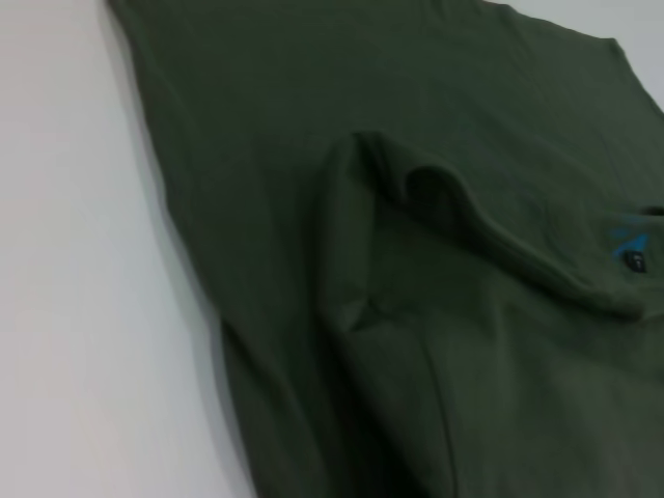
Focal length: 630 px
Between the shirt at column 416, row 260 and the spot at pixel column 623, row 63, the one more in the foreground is the shirt at column 416, row 260.
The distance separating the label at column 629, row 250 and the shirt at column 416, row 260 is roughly one hundred seventy-seven millimetres.
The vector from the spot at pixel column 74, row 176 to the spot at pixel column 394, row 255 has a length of one hundred thirty-six millimetres.
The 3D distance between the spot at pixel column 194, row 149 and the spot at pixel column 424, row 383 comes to one hundred thirty-three millimetres.
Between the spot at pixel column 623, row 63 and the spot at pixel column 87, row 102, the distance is five hundred three millimetres.
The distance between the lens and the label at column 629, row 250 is three hundred eighty-nine millimetres.
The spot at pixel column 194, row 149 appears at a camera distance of two hundred sixty-five millimetres.
